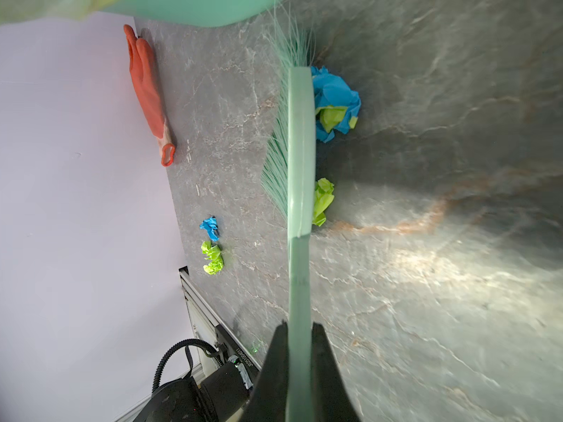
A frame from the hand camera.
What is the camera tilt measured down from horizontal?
35°.
